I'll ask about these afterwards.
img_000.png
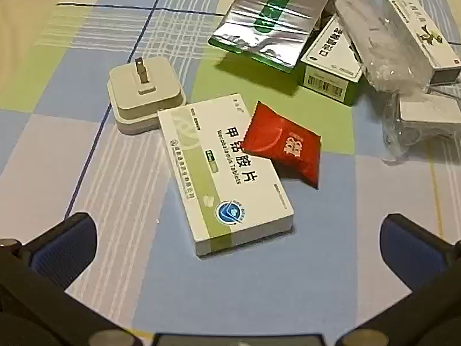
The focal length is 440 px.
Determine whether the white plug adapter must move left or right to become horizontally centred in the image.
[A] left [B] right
[B] right
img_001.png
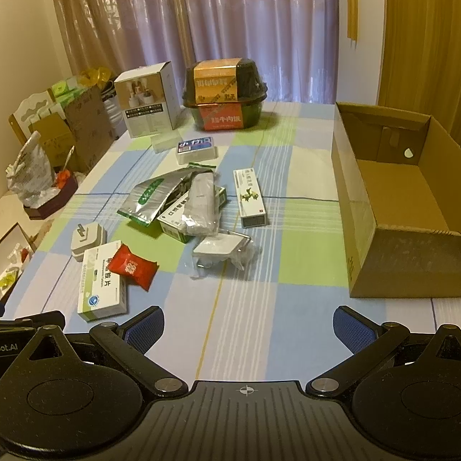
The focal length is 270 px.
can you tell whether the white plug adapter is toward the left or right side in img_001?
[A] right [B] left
[B] left
